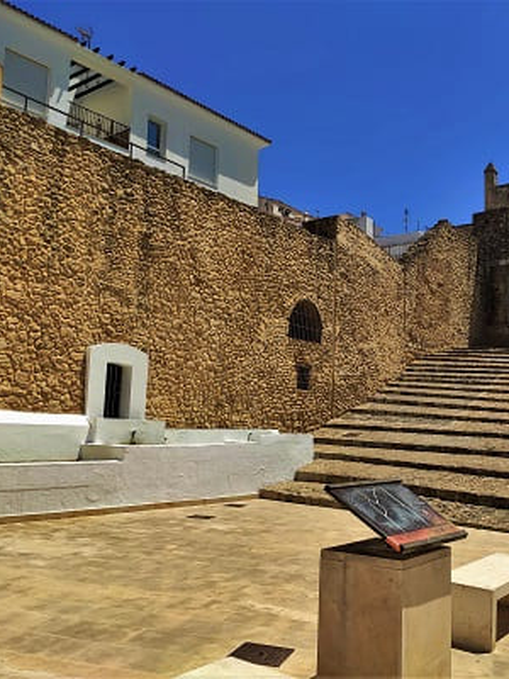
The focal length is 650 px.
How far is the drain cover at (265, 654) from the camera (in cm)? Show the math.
Edge pixels: (232, 650), (288, 658)
Real size ≈ 31.8 cm
Size in pixels = √((288 - 232)² + (658 - 650)²) = 57 px
Depth = focal length · real size / size in pixels = 650 · 31.8 / 57 = 362.6 cm
